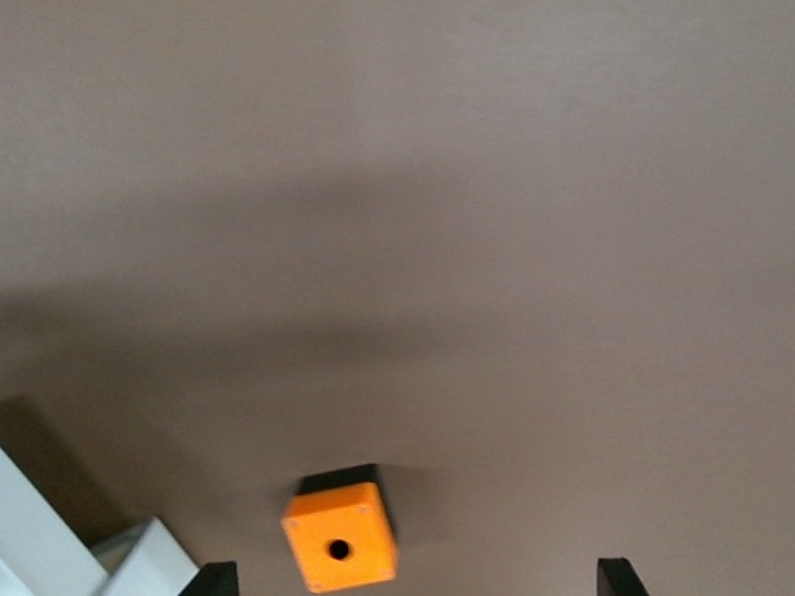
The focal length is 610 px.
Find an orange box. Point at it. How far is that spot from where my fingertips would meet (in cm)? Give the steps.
Where the fingertips would meet: at (418, 568), depth ≈ 16.4 cm
Orange box: at (337, 526), depth ≈ 49.6 cm
Ahead = object depth - fingertip depth = 49.6 - 16.4 = 33.2 cm
Right of the fingertips ≈ -8.8 cm
Down from the fingertips ≈ 8.6 cm
Straight-line distance = √(ahead² + right² + down²) = √(33.2² + (-8.8)² + 8.6²) = 35.4 cm
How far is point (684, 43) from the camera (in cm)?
42.7
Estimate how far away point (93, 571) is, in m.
0.49
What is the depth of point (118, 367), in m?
0.51
